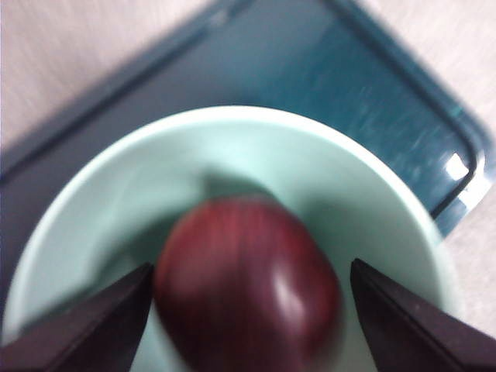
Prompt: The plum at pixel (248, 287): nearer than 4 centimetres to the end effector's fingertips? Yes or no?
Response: Yes

